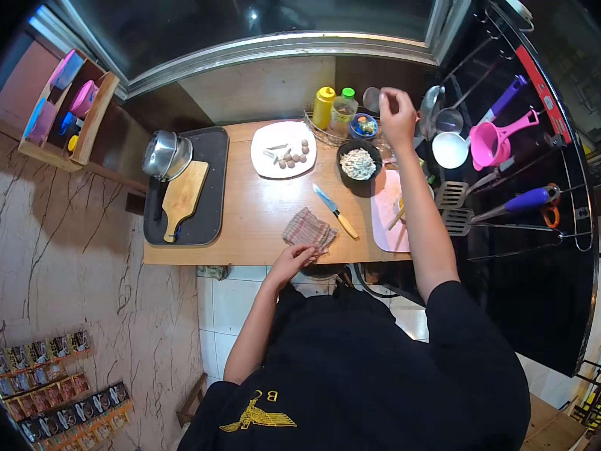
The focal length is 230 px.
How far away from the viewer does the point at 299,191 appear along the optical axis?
29.71 inches

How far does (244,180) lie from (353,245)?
0.420 m

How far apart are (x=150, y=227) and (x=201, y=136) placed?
0.399 metres

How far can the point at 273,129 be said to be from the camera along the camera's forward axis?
782 millimetres

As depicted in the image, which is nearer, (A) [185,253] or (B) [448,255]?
(B) [448,255]

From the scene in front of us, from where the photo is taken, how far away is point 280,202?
0.751 m

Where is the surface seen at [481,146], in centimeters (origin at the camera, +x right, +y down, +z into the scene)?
(36.0, -16.5, 33.8)

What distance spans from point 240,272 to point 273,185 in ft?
2.824

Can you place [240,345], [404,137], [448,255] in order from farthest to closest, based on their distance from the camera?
1. [240,345]
2. [404,137]
3. [448,255]

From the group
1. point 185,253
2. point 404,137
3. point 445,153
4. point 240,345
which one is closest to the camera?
point 404,137

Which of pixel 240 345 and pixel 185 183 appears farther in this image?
pixel 185 183

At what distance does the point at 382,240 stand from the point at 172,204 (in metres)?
0.731

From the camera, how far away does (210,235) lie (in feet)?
2.405

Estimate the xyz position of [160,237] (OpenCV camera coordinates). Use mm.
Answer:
(-517, 39, 736)

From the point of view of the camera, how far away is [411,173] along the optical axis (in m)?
0.369

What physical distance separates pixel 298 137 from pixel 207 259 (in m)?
0.521

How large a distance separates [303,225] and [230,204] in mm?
256

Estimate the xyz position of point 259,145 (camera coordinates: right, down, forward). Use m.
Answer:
(-0.147, -0.282, 0.776)

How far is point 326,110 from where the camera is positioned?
666 mm

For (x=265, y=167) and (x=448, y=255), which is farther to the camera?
(x=265, y=167)

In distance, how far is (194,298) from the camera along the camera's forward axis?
4.590ft

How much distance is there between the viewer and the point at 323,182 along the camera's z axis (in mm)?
757

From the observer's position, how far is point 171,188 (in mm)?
738
